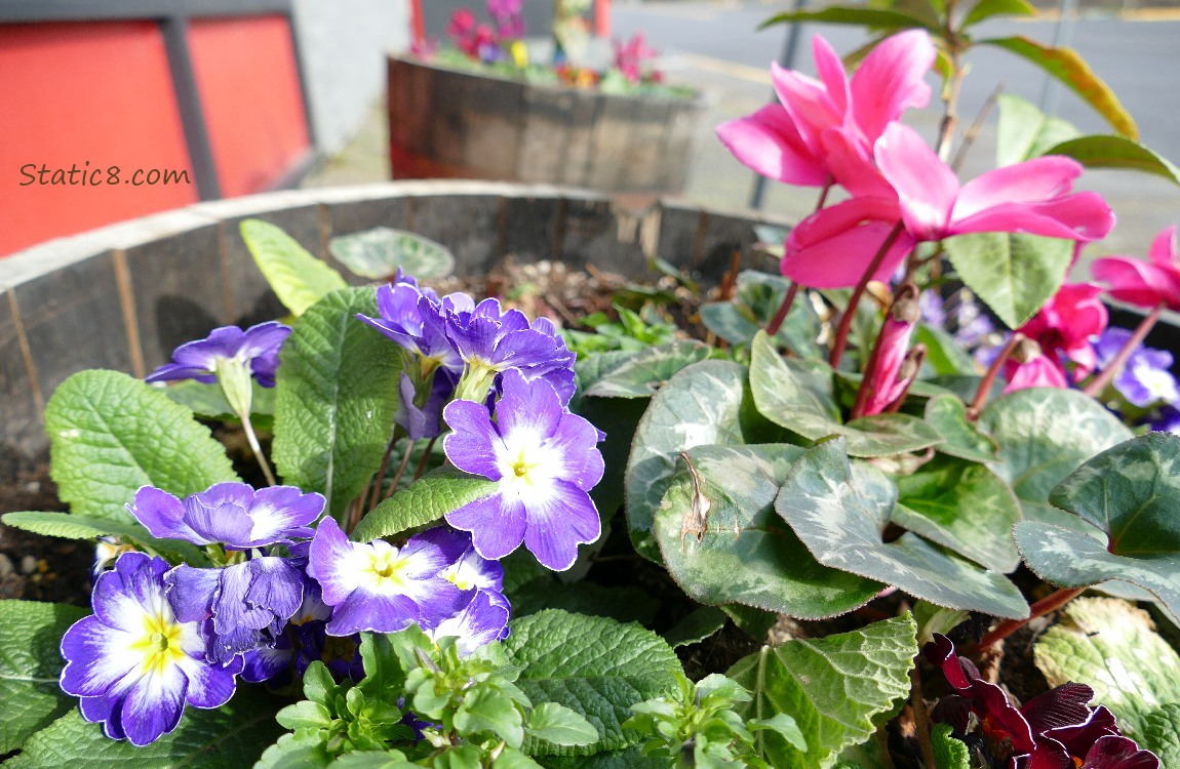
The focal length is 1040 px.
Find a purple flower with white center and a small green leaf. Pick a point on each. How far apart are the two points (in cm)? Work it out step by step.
Purple flower with white center: pixel (527, 472), depth ~ 20.3 cm
Small green leaf: pixel (859, 526), depth ~ 21.8 cm
Offset across the image ~ 7.0 cm
Depth offset = 21.8 - 20.3 = 1.5 cm
Distance = sqrt(offset across the image**2 + depth offset**2) = sqrt(7.0**2 + 1.5**2) = 7.2 cm
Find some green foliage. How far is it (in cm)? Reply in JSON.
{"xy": [335, 399], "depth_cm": 24.1}
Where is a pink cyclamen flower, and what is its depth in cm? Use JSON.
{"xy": [935, 210], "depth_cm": 23.7}
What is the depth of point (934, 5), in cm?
35.6
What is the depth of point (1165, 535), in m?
0.217
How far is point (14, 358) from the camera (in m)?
0.284
